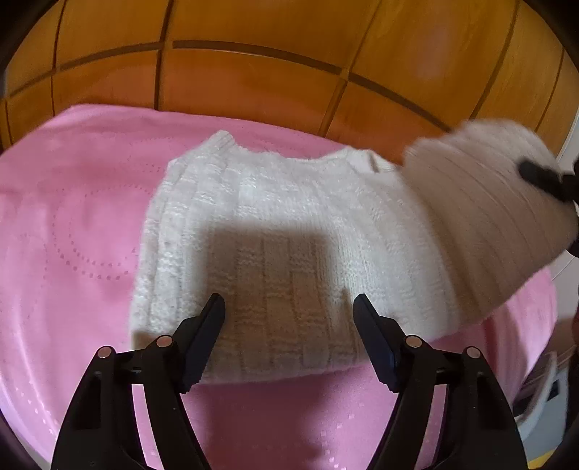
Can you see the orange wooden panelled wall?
yes
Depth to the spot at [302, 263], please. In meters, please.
~0.152 meters
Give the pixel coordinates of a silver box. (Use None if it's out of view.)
None
